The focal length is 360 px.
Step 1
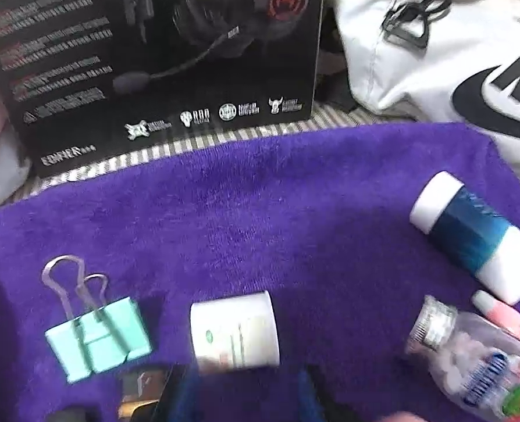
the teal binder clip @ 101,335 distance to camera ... 0.13 m.
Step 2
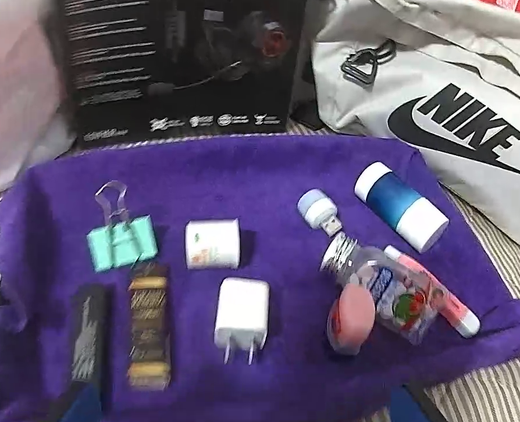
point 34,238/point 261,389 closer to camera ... Point 261,389.
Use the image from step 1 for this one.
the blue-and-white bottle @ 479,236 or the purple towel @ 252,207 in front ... The blue-and-white bottle.
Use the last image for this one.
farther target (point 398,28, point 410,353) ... Point 398,28.
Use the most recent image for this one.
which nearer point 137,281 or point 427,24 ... Point 137,281.
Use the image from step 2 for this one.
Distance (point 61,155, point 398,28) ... 0.34 m.
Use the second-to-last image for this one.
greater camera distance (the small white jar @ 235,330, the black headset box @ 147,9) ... The black headset box.
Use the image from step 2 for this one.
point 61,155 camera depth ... 0.31 m.
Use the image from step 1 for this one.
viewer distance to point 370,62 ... 0.24 m.
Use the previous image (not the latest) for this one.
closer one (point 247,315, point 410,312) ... Point 247,315.
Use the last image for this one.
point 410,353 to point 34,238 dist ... 0.26 m.
